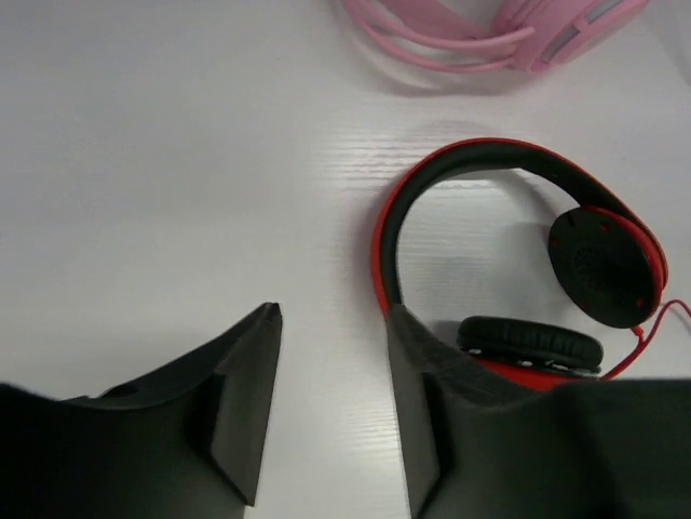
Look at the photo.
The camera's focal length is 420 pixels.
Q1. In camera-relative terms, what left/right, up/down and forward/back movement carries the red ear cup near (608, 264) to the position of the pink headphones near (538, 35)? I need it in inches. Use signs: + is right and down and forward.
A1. (-2.2, -5.3, -0.9)

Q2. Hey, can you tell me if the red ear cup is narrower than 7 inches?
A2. Yes

